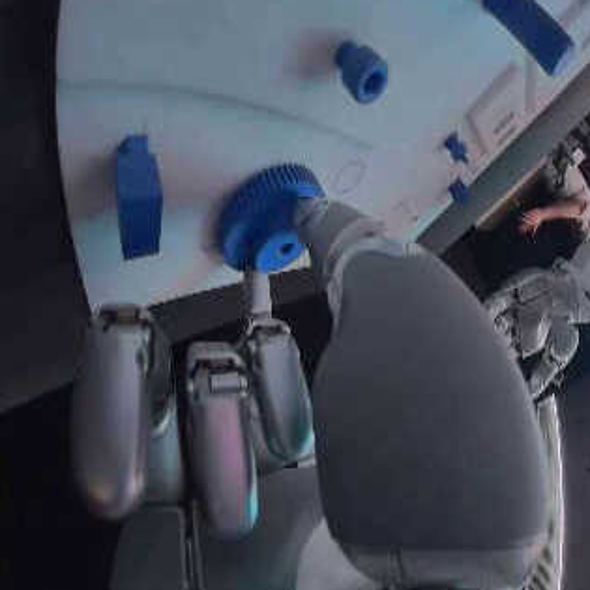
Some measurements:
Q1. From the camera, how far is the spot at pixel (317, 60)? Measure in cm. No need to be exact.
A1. 8 cm.

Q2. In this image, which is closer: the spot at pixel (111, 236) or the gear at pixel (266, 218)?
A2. The spot at pixel (111, 236).

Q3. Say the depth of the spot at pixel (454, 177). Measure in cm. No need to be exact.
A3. 24 cm.

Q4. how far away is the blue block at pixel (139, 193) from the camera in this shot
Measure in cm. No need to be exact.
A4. 6 cm.

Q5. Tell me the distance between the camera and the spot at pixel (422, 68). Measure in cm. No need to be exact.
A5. 10 cm.

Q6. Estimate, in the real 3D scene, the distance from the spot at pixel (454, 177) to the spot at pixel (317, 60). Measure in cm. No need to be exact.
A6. 24 cm.

